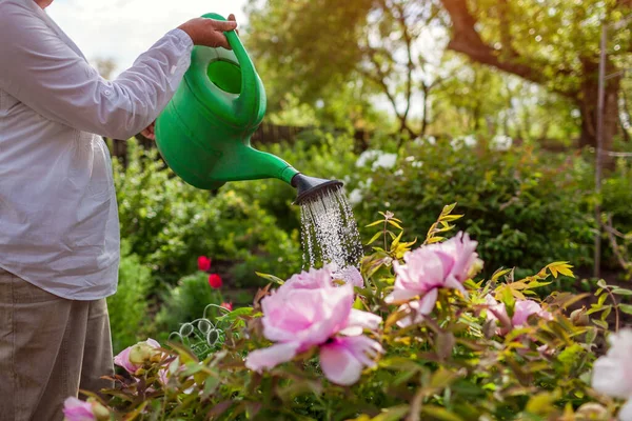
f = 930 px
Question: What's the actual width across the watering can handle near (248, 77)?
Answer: 0.1ft

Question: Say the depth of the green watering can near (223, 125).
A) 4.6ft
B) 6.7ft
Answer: B) 6.7ft

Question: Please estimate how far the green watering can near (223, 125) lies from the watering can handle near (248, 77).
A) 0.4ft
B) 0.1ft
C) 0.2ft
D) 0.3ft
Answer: A) 0.4ft

